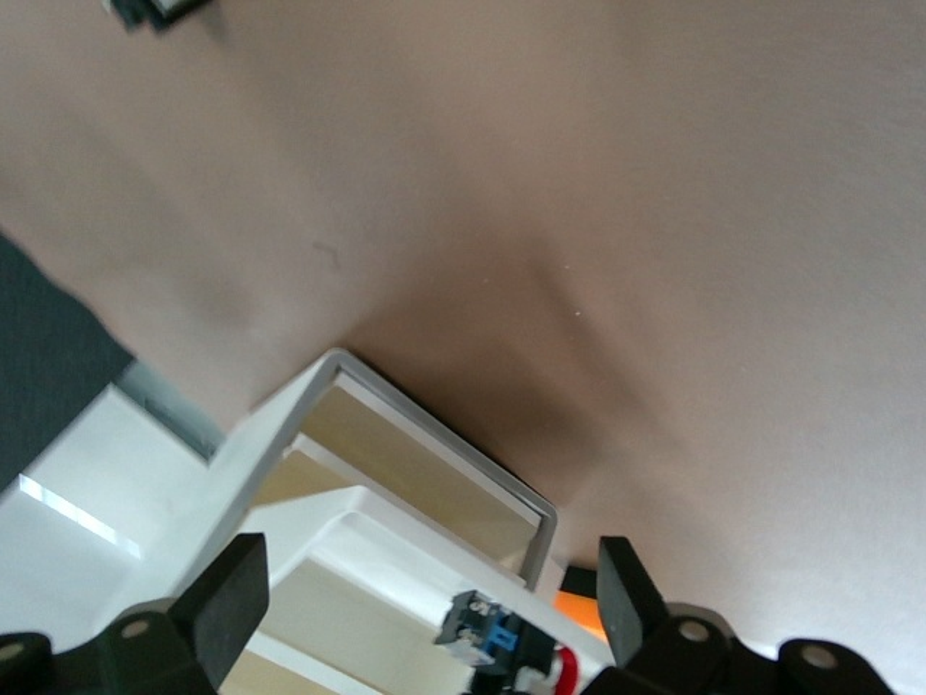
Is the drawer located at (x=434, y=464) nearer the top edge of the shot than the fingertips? Yep.
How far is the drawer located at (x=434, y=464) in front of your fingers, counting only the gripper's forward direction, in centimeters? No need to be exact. 36
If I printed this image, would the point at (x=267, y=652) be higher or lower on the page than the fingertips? Lower.
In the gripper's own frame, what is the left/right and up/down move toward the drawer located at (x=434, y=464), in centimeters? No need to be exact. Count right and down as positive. (-2, 7)
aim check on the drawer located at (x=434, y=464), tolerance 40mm Nope.
